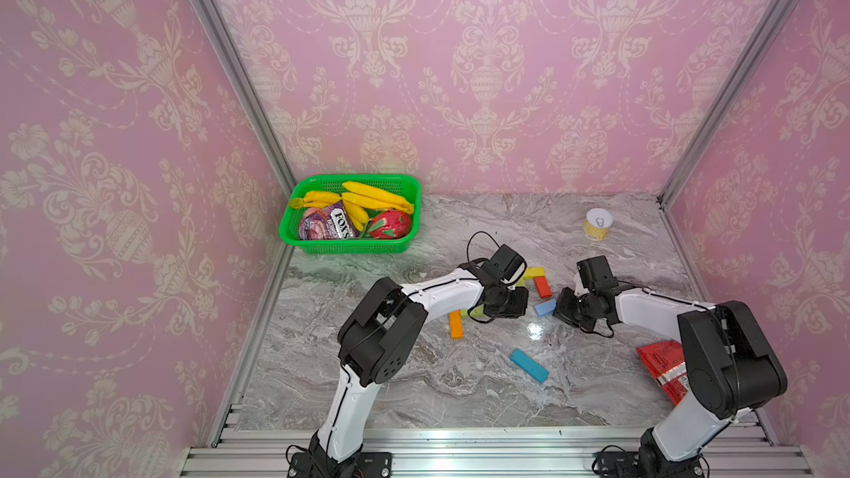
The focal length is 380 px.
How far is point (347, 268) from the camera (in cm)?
106.6
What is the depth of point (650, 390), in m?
0.86
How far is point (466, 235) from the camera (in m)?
1.14
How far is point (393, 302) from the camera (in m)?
0.58
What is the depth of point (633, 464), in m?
0.76
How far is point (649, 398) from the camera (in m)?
0.85
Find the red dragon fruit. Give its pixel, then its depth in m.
(388, 224), 1.052 m
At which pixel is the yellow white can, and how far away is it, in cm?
(597, 220), 109.9 cm
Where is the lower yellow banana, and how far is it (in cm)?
(358, 218), 111.3 cm
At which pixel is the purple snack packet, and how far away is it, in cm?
(333, 223), 107.5 cm
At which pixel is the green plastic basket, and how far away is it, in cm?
(290, 225), 107.2 cm
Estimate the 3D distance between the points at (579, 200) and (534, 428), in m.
0.71
